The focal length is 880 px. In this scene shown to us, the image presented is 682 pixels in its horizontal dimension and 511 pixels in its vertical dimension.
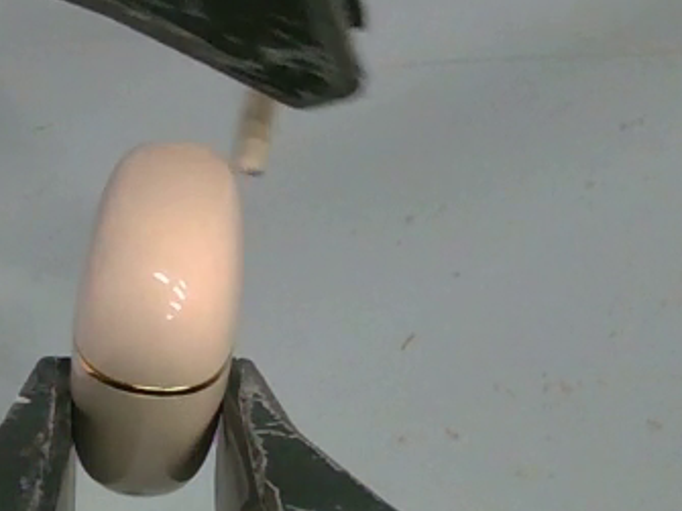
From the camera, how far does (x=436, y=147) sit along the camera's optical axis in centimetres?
35.9

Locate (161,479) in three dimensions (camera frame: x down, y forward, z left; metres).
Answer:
(0.032, 0.122, 0.026)

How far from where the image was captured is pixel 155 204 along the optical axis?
12.0 centimetres

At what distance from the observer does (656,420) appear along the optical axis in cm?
29.7

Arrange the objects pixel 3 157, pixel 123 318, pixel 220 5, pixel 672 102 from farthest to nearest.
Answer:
pixel 3 157 → pixel 672 102 → pixel 220 5 → pixel 123 318

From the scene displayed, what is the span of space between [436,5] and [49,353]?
228mm

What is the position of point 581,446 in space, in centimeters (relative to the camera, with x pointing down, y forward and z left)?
(6.2, 30.0, -7.5)

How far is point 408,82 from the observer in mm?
375

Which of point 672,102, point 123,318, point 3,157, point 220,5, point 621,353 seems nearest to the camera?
point 123,318

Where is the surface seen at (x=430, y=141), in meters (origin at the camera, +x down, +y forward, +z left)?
(-0.045, 0.361, -0.033)

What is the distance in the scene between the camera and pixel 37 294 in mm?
401

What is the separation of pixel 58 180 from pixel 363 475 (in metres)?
0.216

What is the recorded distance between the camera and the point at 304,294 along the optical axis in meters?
0.354

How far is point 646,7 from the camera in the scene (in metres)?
0.353

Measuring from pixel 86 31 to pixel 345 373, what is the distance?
0.812 feet

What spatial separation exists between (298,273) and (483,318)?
2.97 inches

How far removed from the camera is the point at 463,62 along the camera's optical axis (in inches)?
14.55

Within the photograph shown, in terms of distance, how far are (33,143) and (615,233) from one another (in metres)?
0.283

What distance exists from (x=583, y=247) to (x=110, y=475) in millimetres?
237

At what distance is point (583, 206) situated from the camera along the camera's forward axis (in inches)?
13.04

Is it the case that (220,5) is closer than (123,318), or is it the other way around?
(123,318)

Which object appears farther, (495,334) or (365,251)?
(365,251)

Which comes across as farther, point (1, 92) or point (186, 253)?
point (1, 92)
